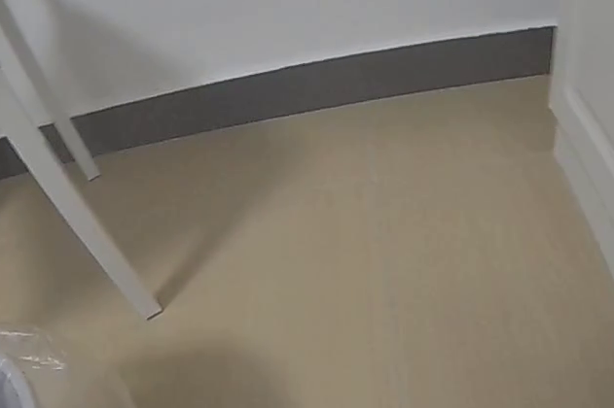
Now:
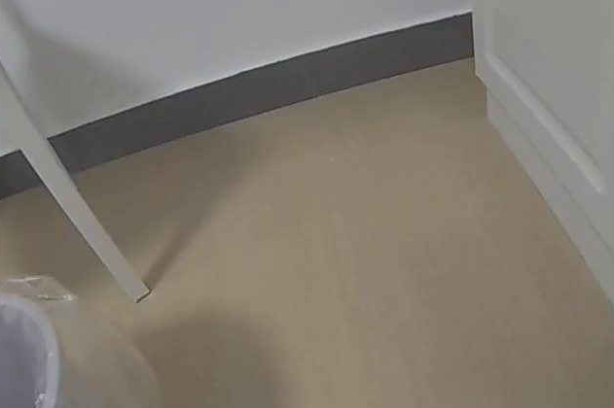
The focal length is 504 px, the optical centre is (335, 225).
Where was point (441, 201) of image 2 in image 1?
[492, 249]
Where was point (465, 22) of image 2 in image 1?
[544, 38]
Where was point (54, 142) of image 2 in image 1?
[78, 122]
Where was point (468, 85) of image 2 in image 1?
[537, 111]
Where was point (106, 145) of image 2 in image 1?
[136, 129]
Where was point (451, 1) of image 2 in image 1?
[531, 11]
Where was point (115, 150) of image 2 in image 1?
[146, 135]
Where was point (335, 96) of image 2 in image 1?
[386, 102]
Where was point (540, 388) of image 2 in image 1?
out of view
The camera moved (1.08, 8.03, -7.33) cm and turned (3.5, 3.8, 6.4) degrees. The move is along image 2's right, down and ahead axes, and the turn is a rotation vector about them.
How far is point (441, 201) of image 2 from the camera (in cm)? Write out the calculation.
Match in image 1: (492, 249)
Lens distortion: small
With the camera's turn undone = (492, 249) rotated by (-3.5, -3.8, -6.4) degrees = (460, 264)
Shift in y = 264 - 201 = 63 px
Pixels from centre = 264 - 225 = 39 px
Depth = (focal length * move down - pixels from centre * move ahead) / shift = (504 * 8.03 - 39 * (-7.33)) / 63 = (4047.12 - (-285.87)) / 63 = 4332.99 / 63 = 68.8 cm
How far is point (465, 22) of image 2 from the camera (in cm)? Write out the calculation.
Match in image 1: (544, 38)
Lens distortion: too large to triangulate
Depth ≈ 89.0 cm
